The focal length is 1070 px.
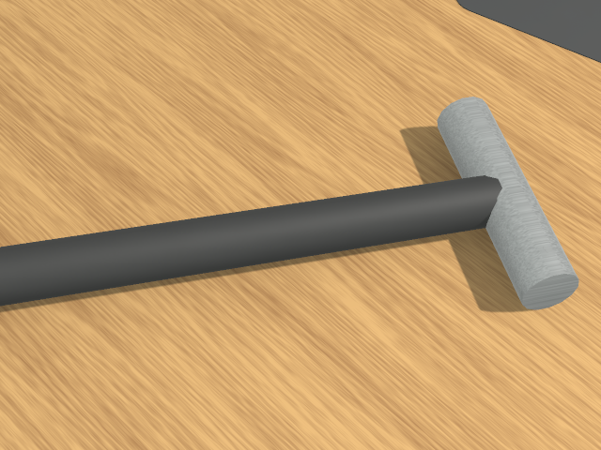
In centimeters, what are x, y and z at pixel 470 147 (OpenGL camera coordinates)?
(8.1, 3.7, -50.9)

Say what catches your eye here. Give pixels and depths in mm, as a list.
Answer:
- hammer (321, 229): 469 mm

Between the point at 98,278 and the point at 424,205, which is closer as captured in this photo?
the point at 98,278

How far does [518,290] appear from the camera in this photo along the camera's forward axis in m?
0.47

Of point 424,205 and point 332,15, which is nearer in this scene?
point 424,205

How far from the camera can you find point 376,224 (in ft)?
1.56

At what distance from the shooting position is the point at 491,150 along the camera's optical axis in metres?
0.50

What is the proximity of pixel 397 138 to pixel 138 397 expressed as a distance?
19.4 centimetres

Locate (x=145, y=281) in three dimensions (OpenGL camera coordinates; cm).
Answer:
(-6.7, -2.4, -45.8)

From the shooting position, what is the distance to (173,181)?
19.96 inches

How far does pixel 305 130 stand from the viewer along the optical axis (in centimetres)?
53.7

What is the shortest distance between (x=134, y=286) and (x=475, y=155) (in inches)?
6.73

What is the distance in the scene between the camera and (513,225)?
48.0 centimetres

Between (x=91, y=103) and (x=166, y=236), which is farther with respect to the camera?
(x=91, y=103)

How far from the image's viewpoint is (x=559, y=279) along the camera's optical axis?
46.5cm

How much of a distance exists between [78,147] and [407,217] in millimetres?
162

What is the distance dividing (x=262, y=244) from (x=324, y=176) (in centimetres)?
7.0

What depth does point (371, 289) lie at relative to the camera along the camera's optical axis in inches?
18.86
